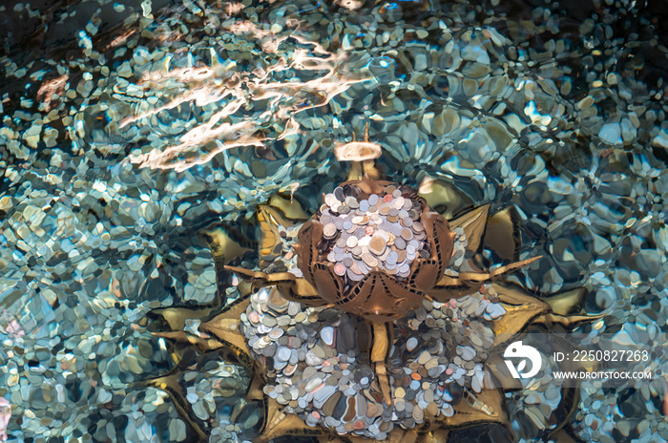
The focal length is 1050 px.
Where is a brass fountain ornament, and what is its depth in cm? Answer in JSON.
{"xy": [373, 255], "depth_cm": 147.8}
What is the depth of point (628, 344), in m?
1.79
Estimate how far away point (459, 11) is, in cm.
200.6
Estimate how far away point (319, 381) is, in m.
1.72
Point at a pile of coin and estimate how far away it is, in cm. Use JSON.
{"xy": [372, 232], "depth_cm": 147.9}
